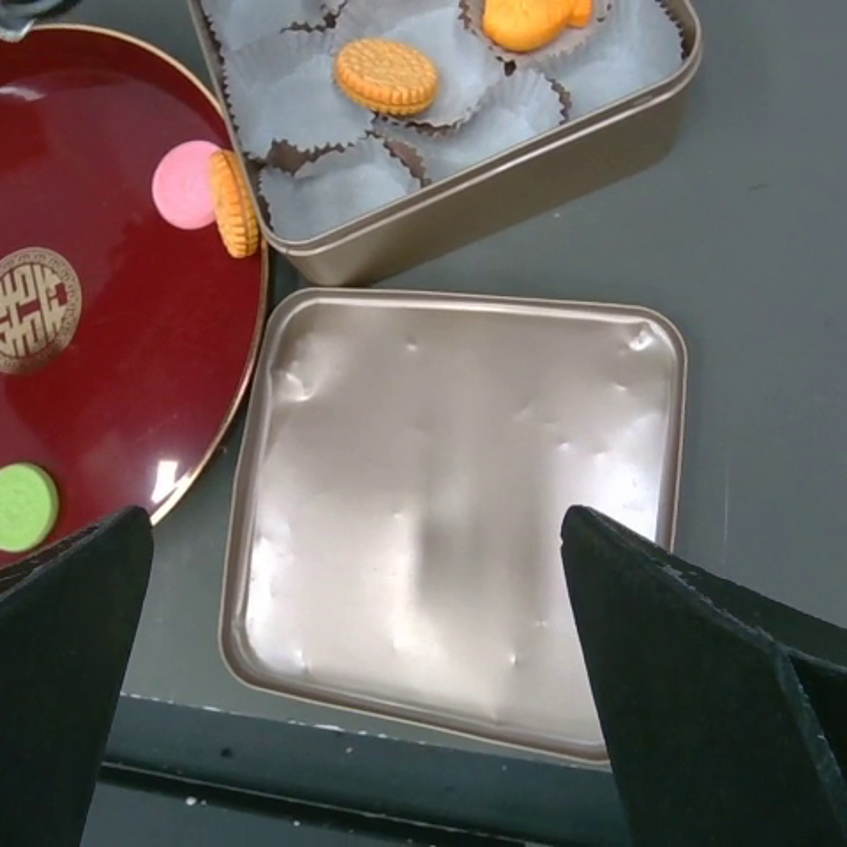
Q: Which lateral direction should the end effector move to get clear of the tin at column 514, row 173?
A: left
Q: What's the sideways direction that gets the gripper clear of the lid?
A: left
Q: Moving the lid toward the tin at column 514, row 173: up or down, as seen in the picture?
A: up
